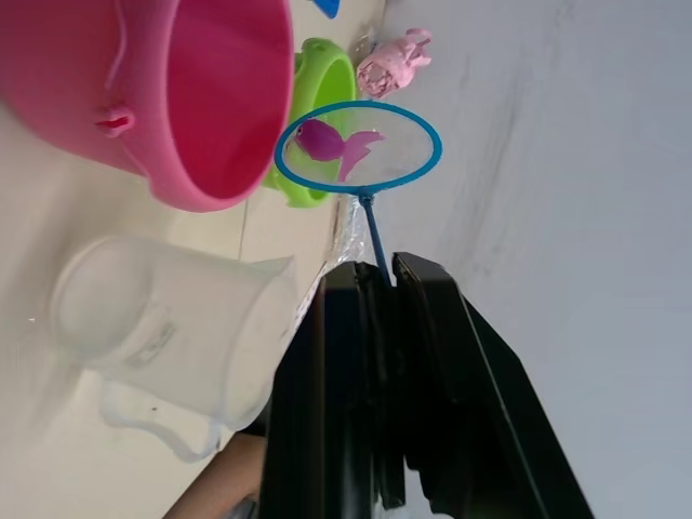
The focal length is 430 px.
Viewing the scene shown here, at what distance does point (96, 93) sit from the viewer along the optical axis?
0.512 ft

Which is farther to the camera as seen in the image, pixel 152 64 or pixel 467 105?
pixel 467 105

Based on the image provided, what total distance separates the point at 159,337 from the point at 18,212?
95 mm

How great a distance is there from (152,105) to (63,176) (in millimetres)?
123

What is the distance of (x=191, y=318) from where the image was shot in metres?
0.243

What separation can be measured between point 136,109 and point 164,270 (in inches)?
5.04

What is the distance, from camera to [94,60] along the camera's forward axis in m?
0.153

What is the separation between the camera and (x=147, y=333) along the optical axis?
0.245 metres

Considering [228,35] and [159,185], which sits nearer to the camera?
[159,185]

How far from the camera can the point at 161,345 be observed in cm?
24.1

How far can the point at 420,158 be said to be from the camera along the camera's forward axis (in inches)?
7.53

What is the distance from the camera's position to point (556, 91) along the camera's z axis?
2.302 ft

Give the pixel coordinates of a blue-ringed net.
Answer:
[400,146]

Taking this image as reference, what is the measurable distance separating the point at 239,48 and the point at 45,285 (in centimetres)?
17.4

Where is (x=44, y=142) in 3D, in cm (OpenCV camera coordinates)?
(-15.3, -5.9, 21.7)

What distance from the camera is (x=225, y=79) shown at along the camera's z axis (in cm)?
23.8

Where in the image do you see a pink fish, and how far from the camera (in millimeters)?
[325, 144], 200 millimeters

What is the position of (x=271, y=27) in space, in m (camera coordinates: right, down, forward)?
(-0.038, -0.120, 0.220)

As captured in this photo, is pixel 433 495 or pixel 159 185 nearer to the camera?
pixel 433 495
